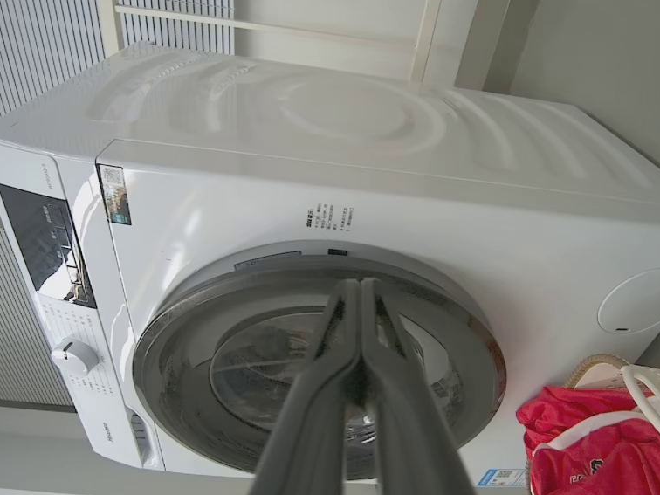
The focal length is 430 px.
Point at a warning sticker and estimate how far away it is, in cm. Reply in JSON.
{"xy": [330, 217], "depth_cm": 44.3}
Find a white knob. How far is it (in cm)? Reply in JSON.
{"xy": [73, 355], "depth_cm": 56.6}
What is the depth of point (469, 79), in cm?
117.1
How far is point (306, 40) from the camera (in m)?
1.182
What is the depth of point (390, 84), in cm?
75.4
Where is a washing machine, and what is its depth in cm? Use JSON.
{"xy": [213, 182], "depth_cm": 42.6}
